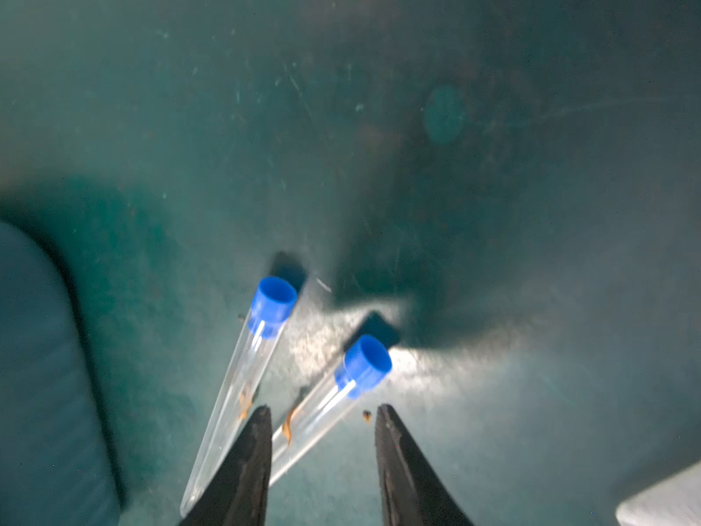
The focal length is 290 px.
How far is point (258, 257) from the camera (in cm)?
12.3
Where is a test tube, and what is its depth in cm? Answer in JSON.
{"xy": [363, 367], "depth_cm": 10.4}
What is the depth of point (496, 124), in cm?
8.7
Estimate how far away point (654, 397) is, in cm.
9.3
